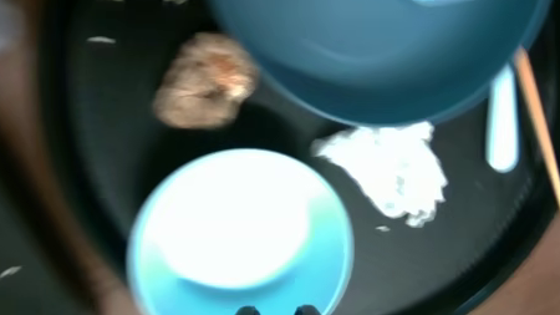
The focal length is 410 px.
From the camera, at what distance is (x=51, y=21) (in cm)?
22.3

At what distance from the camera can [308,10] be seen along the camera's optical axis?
256mm

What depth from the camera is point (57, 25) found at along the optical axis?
0.23 metres

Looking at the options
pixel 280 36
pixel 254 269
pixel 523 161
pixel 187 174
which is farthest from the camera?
pixel 523 161

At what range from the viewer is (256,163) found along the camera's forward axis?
23.5 centimetres

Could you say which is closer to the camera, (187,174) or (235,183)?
(187,174)

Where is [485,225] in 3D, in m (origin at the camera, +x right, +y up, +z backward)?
(0.155, -0.052, -0.300)

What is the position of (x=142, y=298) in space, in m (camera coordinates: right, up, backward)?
(-0.072, -0.074, -0.207)

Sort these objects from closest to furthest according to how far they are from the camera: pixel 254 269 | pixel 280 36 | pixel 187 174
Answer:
pixel 187 174, pixel 280 36, pixel 254 269

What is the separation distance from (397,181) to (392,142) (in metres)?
0.02

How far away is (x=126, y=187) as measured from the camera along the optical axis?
0.25m

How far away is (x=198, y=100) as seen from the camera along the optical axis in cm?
22.5

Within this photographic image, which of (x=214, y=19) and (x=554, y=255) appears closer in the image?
(x=214, y=19)

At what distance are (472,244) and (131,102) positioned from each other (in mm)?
259

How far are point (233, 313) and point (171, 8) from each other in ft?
0.63

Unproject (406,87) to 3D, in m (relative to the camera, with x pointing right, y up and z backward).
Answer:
(0.081, 0.044, -0.262)

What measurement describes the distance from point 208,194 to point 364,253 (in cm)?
11.7

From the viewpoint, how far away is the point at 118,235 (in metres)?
0.25

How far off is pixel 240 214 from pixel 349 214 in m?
0.07

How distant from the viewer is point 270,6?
0.24 meters

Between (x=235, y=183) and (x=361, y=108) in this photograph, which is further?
(x=235, y=183)

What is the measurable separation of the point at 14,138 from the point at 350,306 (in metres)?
0.24

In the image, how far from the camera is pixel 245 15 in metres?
0.22
